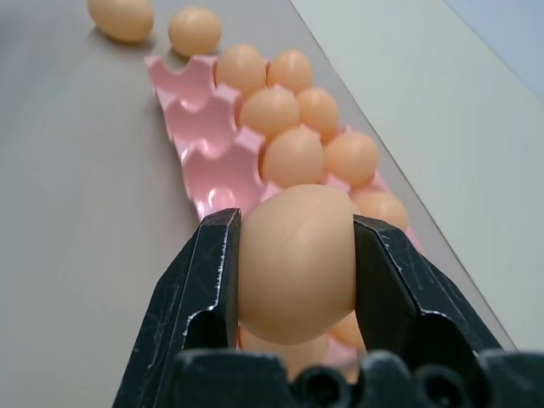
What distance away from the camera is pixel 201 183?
0.200 m

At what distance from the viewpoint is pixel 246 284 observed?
84 millimetres

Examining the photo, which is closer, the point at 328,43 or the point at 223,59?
the point at 223,59

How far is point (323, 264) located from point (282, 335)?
0.021 m

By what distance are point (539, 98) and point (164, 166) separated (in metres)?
0.588

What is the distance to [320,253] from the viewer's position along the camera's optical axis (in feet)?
0.274

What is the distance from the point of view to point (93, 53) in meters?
0.265

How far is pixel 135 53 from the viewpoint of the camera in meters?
0.280

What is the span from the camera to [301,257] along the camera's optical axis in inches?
3.24

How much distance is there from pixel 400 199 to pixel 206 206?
17.4 centimetres

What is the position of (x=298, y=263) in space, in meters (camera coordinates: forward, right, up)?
(0.082, 0.008, -0.015)

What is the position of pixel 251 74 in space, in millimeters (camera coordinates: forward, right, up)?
(256, -13, 98)

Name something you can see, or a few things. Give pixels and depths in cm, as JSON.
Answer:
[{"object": "tan egg", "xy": [297, 264], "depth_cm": 8.2}]

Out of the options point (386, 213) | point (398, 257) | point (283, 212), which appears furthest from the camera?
point (386, 213)

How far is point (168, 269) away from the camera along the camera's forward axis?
0.229ft

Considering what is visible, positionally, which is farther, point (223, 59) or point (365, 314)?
point (223, 59)

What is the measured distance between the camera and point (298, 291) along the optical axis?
8.1cm

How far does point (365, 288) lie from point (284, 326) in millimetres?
22
